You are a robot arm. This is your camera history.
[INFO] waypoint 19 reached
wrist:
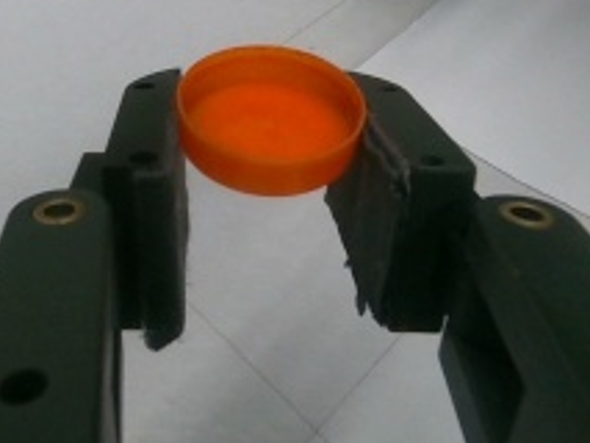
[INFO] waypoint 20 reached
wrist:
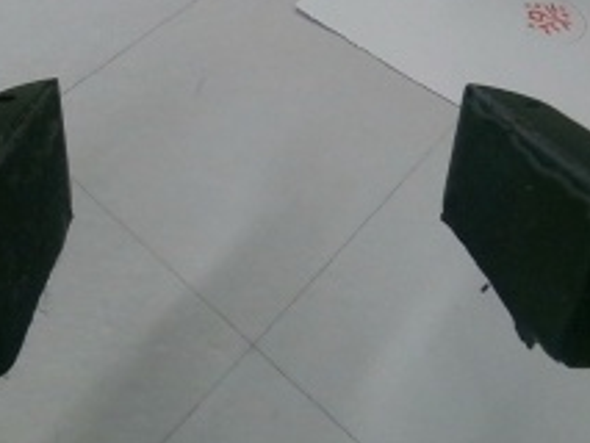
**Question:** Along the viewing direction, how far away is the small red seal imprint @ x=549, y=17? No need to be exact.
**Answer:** 209 millimeters

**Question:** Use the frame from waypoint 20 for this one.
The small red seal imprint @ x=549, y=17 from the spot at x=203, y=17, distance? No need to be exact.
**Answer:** 116 millimeters

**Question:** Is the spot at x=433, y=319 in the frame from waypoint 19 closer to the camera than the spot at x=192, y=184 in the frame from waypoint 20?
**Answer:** yes

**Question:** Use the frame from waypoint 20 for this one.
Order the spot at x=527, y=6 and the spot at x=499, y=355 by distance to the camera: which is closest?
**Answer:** the spot at x=499, y=355

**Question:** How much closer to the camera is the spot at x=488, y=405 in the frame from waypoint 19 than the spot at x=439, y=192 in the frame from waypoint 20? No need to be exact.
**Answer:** 92 millimeters

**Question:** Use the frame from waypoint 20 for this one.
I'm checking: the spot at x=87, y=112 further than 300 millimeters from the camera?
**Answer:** no

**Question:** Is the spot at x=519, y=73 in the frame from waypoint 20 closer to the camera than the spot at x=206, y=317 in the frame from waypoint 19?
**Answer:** no

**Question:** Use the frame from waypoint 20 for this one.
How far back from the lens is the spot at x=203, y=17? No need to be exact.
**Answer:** 192 millimeters

